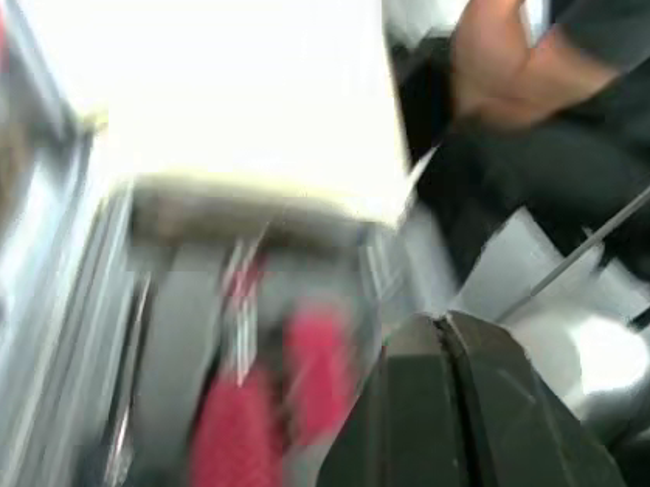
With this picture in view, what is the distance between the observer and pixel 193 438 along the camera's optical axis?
15.7 centimetres

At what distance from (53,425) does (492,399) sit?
0.119 metres

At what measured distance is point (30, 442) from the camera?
5.64 inches

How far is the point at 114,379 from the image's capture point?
0.164 metres

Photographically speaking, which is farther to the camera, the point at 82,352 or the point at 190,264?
the point at 190,264

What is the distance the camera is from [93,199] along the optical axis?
208 mm

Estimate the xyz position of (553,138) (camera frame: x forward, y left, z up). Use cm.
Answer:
(83.0, -31.8, 14.6)

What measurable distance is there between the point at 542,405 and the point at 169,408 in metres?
0.119

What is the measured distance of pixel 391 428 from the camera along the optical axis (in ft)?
0.213

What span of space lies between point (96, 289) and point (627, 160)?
0.803 m

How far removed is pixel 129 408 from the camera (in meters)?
0.159

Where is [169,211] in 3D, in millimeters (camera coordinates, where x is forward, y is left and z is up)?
(215, 52, 11)

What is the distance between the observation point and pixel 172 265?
0.657 feet

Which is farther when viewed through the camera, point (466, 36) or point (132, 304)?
point (466, 36)

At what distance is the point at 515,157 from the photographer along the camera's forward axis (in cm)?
85.6

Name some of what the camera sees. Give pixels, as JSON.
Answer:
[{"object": "person", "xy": [615, 37]}]

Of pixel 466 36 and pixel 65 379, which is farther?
pixel 466 36

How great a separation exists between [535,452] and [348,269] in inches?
6.34
